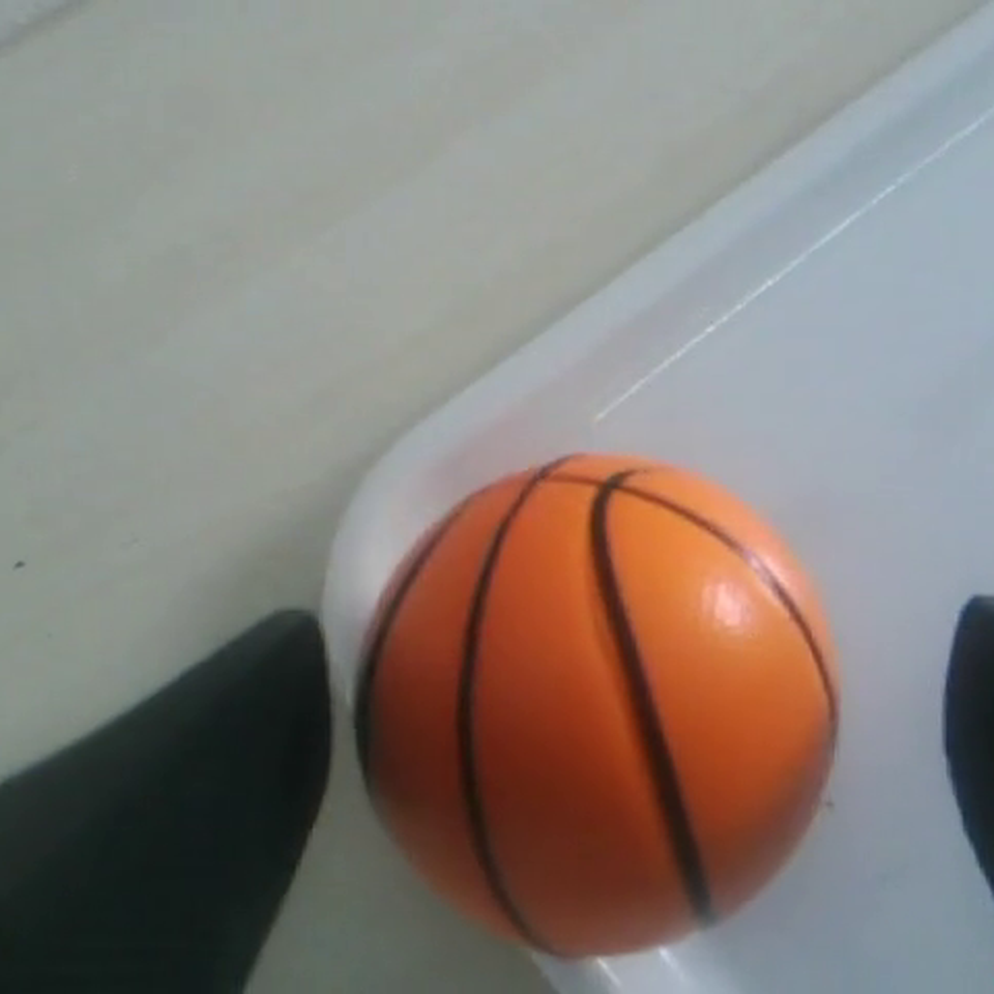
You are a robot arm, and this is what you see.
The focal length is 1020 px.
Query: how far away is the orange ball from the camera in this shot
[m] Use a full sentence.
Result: The orange ball sits 0.103 m from the camera.
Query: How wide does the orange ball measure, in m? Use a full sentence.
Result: The span of the orange ball from edge to edge is 0.053 m.
